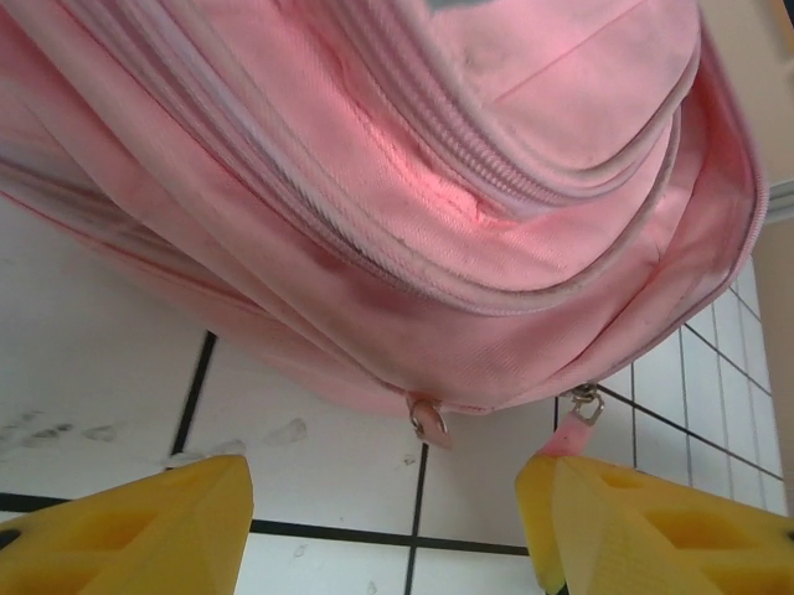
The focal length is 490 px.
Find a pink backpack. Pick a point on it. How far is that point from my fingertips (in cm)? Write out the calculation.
Where the fingertips would meet: at (402, 478), depth ≈ 9.4 cm
Pink backpack: at (459, 205), depth ≈ 10.8 cm
Forward = object depth − fingertip depth = 10.8 − 9.4 = 1.4 cm
Right of the fingertips ≈ 1.3 cm
Down from the fingertips ≈ -5.5 cm
Total distance = √(forward² + right² + down²) = √(1.4² + 1.3² + (-5.5)²) = 5.8 cm
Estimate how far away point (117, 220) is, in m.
0.125
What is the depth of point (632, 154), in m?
0.138
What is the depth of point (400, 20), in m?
0.079
